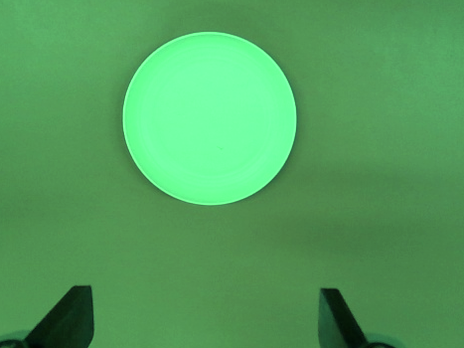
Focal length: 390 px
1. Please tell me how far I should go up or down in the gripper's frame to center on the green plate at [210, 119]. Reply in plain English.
The up/down move of the end effector in its own frame that lines it up with the green plate at [210, 119] is 0.068 m up.
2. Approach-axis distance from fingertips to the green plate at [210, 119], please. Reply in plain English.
Along the tool axis, the green plate at [210, 119] sits beyond the tool tip by 0.357 m.
